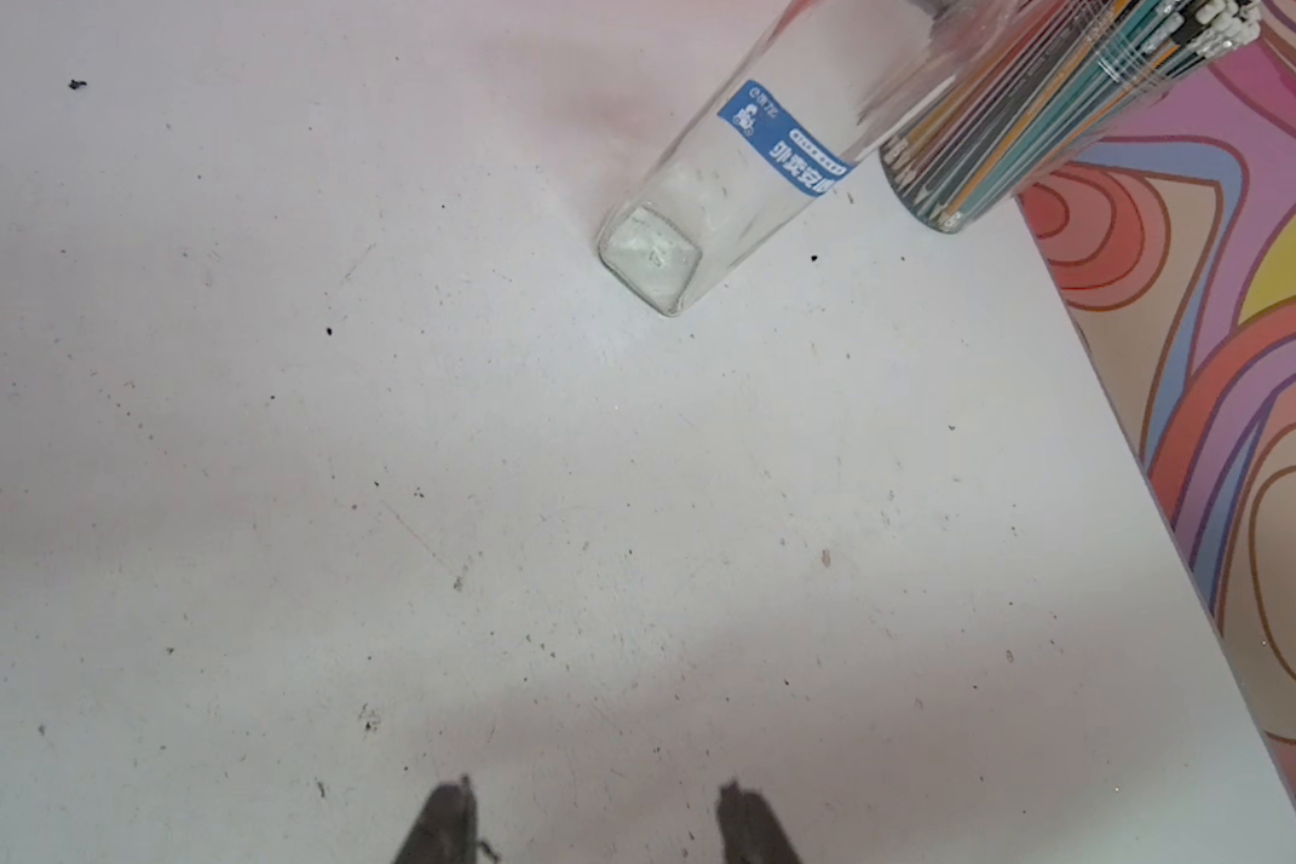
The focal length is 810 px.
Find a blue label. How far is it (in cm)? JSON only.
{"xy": [753, 111], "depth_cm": 29.7}
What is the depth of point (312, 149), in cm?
34.0
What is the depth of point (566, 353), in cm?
36.2
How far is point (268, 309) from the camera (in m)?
0.305
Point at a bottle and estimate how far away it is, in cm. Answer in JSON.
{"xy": [890, 27], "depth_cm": 26.0}
